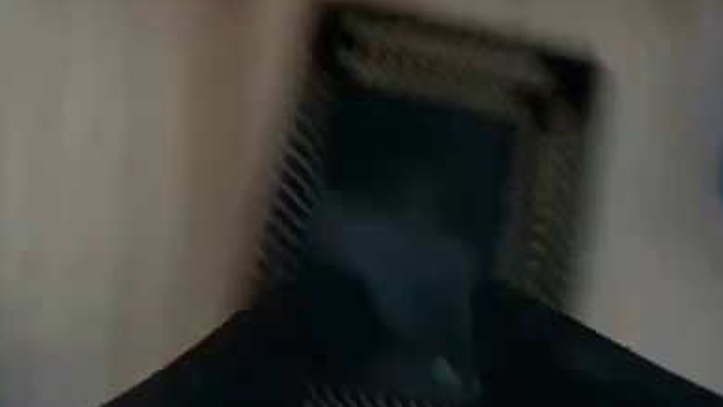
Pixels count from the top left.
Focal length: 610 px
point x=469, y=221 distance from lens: 0.26 meters
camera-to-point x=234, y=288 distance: 0.24 meters
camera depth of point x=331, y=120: 0.26 meters
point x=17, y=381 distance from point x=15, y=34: 0.14 meters
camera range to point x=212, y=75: 0.26 meters
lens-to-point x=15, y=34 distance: 0.25 meters
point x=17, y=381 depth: 0.23 meters
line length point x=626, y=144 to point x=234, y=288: 0.18 meters
